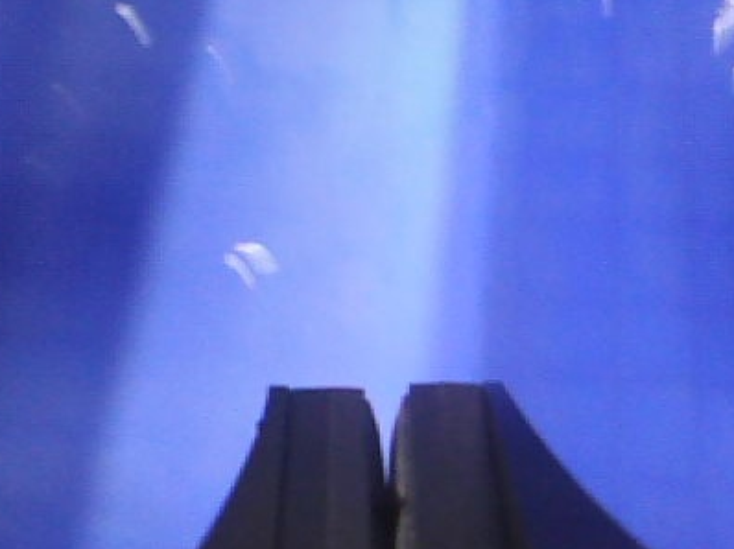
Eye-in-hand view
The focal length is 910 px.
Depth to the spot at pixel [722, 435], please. About 31.6 cm
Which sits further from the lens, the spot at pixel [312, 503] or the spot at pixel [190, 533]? The spot at pixel [190, 533]
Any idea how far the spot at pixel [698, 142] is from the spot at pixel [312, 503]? About 31.0 cm
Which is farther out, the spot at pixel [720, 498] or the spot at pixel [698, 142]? The spot at pixel [698, 142]
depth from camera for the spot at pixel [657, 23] About 38.6 cm
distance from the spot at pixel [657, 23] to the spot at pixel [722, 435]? About 17.7 cm
